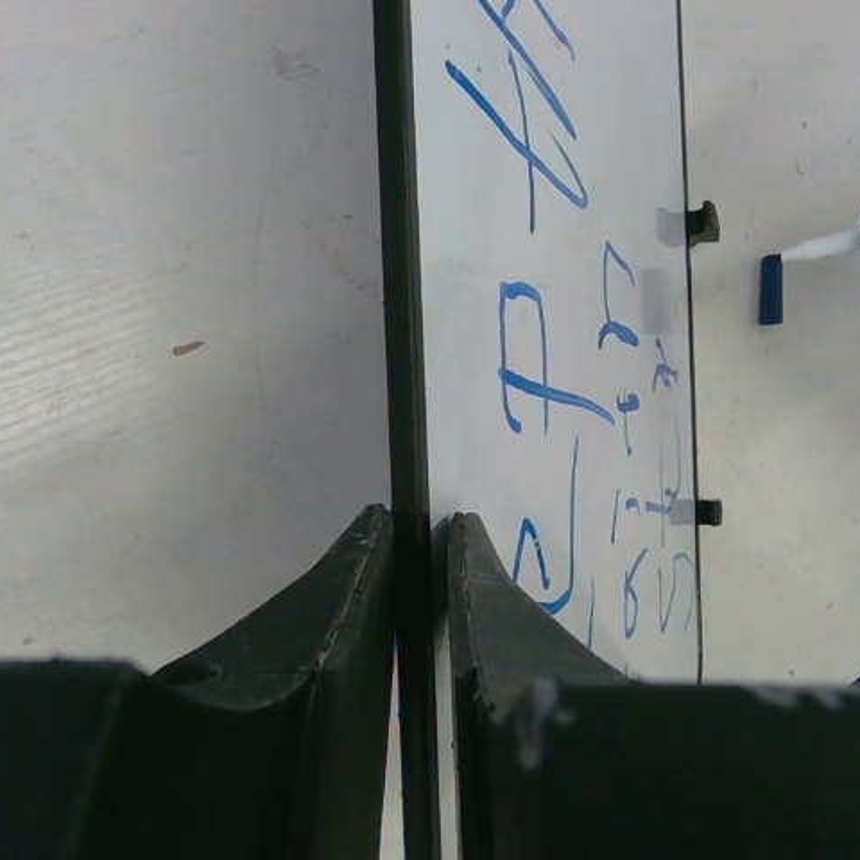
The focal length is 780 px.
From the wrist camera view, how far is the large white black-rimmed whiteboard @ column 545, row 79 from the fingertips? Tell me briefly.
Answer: Roughly 0.132 metres.
